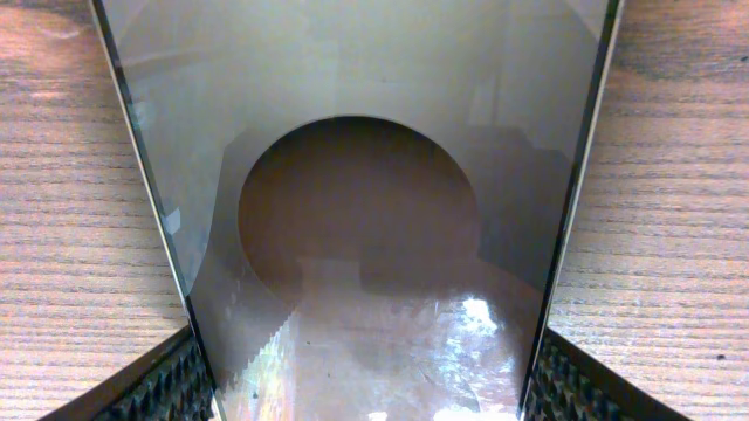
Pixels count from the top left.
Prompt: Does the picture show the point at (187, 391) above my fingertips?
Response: no

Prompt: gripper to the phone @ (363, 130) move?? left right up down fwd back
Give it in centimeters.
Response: left by 0.1 cm; up by 5.6 cm; back by 0.5 cm

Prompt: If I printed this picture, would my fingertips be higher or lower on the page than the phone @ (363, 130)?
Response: lower

